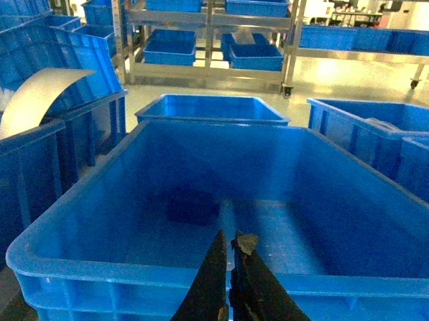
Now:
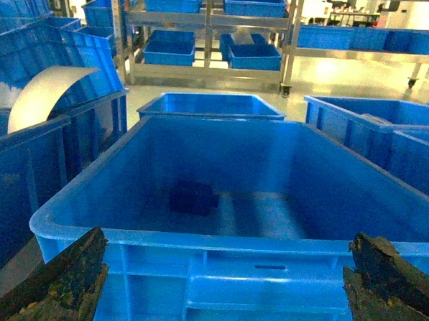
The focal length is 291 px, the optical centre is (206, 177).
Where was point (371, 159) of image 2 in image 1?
[379, 167]
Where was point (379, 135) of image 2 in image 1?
[386, 142]
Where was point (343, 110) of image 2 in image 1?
[348, 114]
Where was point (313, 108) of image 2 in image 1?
[317, 111]
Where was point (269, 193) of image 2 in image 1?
[271, 201]
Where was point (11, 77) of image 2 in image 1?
[3, 79]
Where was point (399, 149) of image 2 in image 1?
[408, 157]
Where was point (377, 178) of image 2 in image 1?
[391, 193]
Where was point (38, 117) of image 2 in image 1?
[30, 122]
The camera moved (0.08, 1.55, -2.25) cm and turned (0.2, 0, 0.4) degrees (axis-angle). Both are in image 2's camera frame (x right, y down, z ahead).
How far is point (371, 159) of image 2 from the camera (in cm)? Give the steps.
Same point in image 1: (379, 167)
Lens distortion: small
Without the rotation = (379, 167) rotated by (-0.2, 0, -0.4) degrees = (379, 167)
Disparity in x = 379 - 371 = 8 px, too small to triangulate
Depth by eye: about 58.9 cm
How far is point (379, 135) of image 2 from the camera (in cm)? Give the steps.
Same point in image 1: (386, 142)
Lens distortion: small
Without the rotation = (386, 142) rotated by (-0.2, 0, -0.4) degrees = (386, 142)
Disparity in x = 386 - 379 = 7 px, too small to triangulate
Depth by eye: about 56.5 cm
